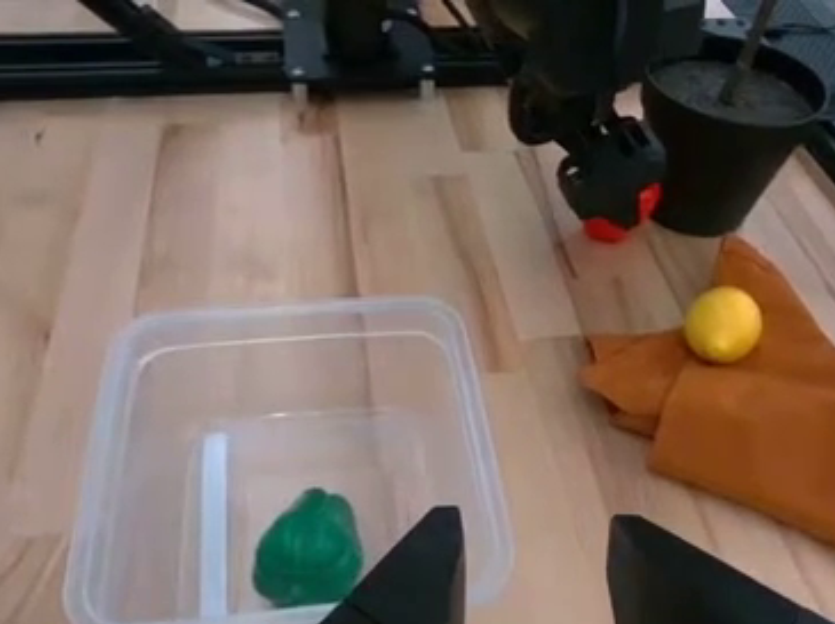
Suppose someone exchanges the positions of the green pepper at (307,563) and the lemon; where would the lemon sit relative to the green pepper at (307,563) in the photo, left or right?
left
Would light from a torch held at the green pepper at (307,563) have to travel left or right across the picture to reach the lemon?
right
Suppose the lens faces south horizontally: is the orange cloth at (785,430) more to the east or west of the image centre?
west
